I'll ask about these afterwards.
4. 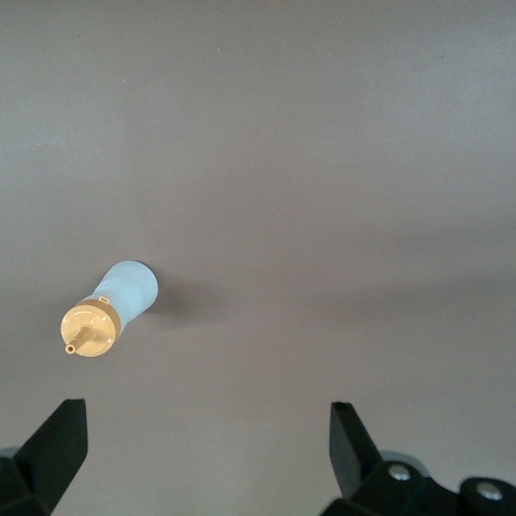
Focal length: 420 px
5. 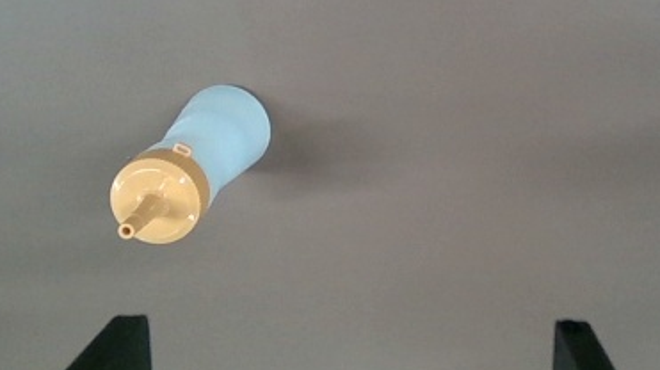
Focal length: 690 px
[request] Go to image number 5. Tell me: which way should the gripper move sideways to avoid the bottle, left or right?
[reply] Right.
